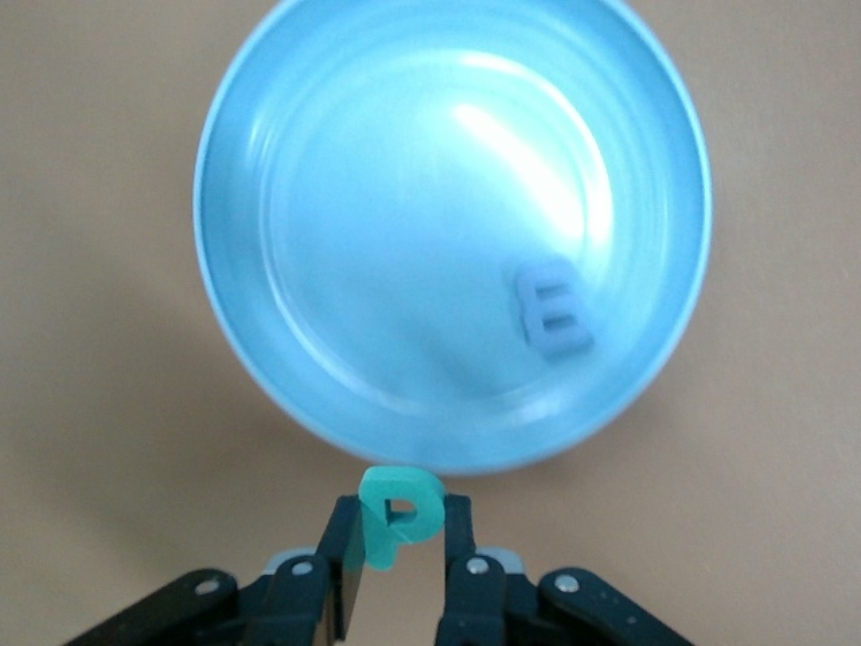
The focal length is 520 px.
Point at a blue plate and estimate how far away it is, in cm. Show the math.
Position in the image: (452, 194)
Edge pixels: (197, 236), (709, 236)
Size in the image = 709 - 197 = 512 px
Physical size ≈ 19.3 cm
Distance = focal length × physical size / size in the image = 520 × 19.3 / 512 = 19.6 cm
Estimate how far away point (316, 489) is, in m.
0.259
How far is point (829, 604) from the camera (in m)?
0.241
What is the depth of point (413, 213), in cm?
21.3
